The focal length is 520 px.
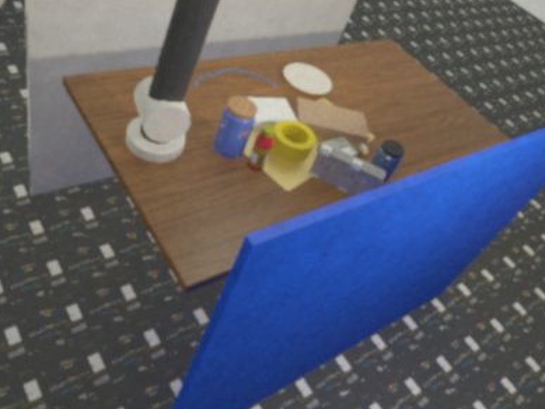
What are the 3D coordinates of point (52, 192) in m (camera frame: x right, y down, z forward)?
(-0.834, -0.046, 1.937)

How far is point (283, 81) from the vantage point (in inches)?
62.51

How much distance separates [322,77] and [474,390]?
125.3 centimetres

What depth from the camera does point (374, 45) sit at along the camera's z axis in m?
1.95

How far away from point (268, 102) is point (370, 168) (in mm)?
358

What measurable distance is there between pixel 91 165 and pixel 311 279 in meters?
1.25

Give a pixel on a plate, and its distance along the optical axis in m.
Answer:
(307,79), 1.633 m

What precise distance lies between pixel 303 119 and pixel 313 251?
603mm

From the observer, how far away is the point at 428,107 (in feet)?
5.75

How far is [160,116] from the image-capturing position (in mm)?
1100

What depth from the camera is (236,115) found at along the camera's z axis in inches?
46.25

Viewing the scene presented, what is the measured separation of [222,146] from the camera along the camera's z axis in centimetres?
124.4

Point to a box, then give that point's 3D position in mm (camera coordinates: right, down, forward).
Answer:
(331, 121), at (168, -239, 1465)

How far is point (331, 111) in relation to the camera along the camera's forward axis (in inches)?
59.02

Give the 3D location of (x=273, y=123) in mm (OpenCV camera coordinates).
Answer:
(4, -220, 1394)

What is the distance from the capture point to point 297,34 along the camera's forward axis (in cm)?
207.6
